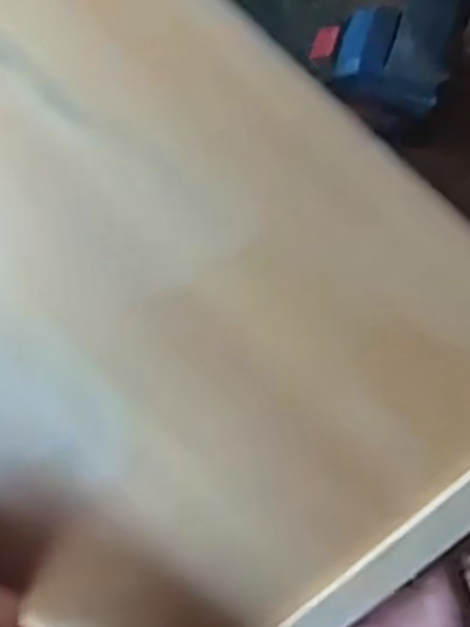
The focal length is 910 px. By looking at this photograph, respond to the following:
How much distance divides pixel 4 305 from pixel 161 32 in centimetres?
13.8

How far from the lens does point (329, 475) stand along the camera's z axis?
1.297 ft

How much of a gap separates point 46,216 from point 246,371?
0.360 feet

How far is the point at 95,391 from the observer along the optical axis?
1.338ft

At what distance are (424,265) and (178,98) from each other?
0.117m

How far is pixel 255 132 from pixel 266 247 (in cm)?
4.5

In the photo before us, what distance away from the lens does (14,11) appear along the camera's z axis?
367 millimetres

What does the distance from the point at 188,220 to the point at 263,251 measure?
34 millimetres

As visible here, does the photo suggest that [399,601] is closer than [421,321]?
No

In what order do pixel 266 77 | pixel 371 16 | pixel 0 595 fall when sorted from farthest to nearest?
pixel 371 16 > pixel 0 595 > pixel 266 77

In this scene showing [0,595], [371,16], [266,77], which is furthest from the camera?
[371,16]

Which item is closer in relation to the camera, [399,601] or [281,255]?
[281,255]

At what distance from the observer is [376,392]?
0.380 metres

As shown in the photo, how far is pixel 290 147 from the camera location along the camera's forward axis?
0.362 metres

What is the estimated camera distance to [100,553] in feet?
1.405

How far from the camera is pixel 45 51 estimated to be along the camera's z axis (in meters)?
0.371

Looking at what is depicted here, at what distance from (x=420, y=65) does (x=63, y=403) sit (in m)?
0.435

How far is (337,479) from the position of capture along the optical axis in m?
0.396

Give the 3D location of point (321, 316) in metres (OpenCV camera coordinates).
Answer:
(0.034, 0.002, 0.375)

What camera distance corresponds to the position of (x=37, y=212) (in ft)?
1.294

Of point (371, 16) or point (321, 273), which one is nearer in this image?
point (321, 273)

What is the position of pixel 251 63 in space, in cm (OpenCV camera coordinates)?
(0.6, -9.6, 35.7)

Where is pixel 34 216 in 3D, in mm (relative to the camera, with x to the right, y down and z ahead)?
(-88, -43, 395)
